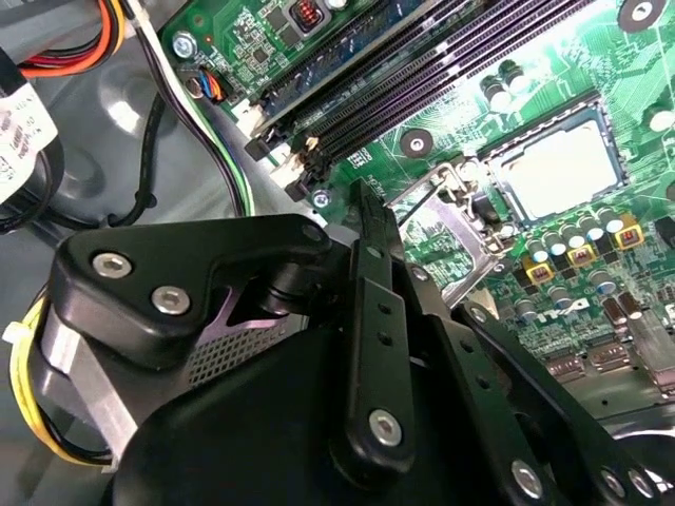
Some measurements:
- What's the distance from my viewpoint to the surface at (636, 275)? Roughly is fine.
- About 19 cm from the camera.
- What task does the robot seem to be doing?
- It seems to be working on a computer motherboard, perhaps installing or removing its processor.
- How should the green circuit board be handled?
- Gently, by its edges
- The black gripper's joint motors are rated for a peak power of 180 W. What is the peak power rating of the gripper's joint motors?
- 180 W
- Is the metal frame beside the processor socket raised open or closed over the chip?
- Raised open
